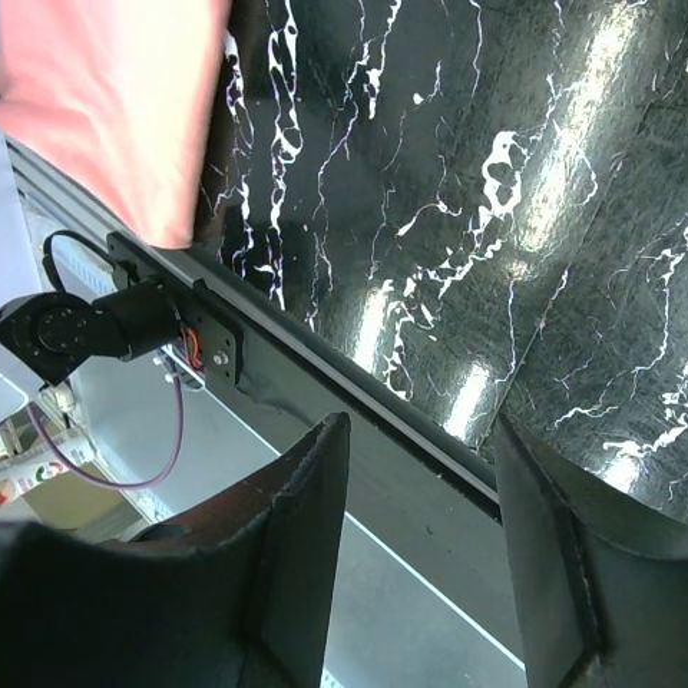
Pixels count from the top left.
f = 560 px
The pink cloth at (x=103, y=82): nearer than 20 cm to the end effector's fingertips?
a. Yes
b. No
b. No
